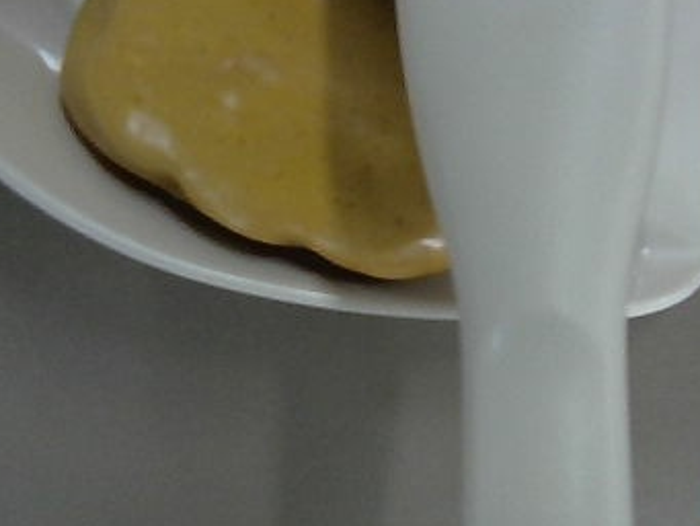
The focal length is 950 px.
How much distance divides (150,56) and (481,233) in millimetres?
79

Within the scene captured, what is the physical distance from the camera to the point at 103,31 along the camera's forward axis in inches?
7.03

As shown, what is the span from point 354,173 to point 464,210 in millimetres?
48

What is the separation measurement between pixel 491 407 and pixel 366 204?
6.0cm

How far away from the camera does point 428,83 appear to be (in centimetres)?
12.9

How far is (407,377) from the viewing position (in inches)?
9.16

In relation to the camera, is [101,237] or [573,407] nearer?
[573,407]

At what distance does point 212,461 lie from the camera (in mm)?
245

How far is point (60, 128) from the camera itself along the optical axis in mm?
191

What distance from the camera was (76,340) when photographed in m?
0.24

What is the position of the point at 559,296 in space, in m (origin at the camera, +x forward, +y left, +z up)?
(0.120, -0.027, -0.004)

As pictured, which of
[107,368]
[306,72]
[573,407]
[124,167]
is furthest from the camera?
[107,368]

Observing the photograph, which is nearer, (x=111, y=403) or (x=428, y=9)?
(x=428, y=9)

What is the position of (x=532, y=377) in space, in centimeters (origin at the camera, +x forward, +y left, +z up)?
(12.0, -2.3, -1.5)

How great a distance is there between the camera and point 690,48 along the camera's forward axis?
203 millimetres

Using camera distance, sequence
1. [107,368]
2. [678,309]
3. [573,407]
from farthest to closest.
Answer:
[107,368] > [678,309] > [573,407]

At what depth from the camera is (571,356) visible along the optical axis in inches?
4.72

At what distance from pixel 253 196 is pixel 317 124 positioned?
1.8cm

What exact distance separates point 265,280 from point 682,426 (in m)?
0.11

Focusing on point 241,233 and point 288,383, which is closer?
point 241,233

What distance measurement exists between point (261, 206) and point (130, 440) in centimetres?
9.9

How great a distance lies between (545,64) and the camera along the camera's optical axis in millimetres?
120

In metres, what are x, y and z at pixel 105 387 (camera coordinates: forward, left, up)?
(0.246, 0.061, -0.031)
